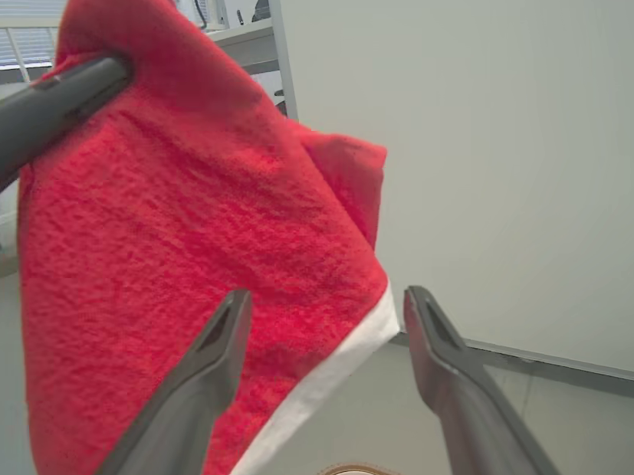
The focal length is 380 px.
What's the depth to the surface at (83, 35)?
133 millimeters
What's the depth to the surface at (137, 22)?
130 millimeters
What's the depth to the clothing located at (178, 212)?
137 millimeters
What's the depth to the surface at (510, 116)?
621 millimeters
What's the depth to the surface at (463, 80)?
638 millimeters
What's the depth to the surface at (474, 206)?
705 millimeters
